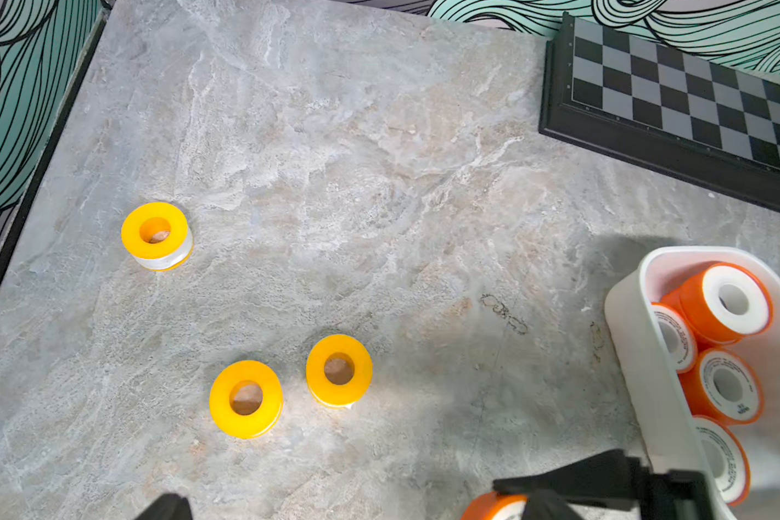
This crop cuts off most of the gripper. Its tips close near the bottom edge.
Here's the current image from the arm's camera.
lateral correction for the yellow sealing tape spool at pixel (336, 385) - left
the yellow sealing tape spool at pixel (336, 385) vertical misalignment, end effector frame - down 0.124 metres
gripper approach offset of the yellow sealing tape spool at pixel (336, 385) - 0.193 metres
